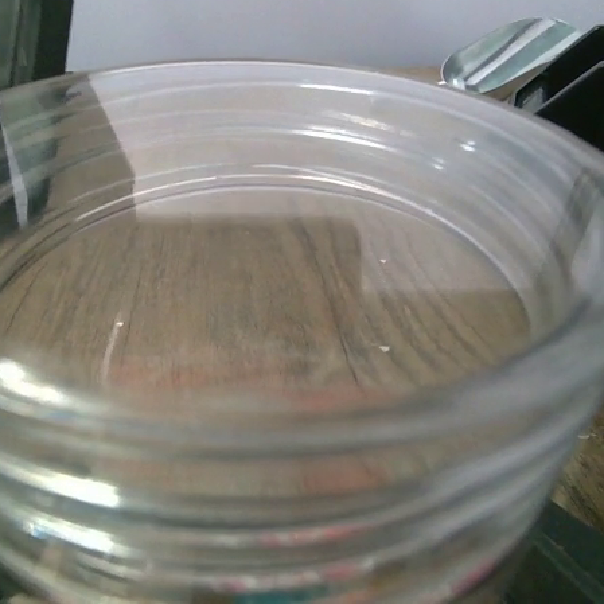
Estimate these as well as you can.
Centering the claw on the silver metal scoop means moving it 21 centimetres right and 6 centimetres up.
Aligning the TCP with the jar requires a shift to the left.
